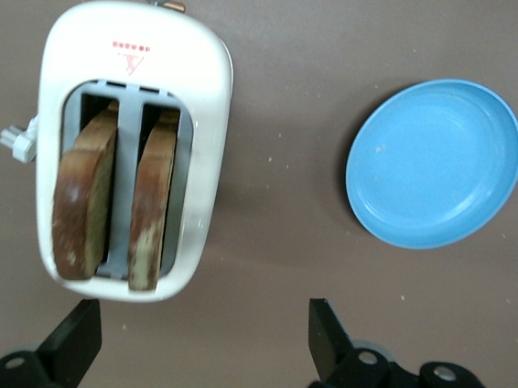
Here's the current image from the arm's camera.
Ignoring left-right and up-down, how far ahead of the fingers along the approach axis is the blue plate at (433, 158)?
About 0.247 meters, forward only.

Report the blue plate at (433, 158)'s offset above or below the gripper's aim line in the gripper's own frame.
Move the gripper 0.057 meters up.

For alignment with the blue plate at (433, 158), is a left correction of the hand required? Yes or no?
no

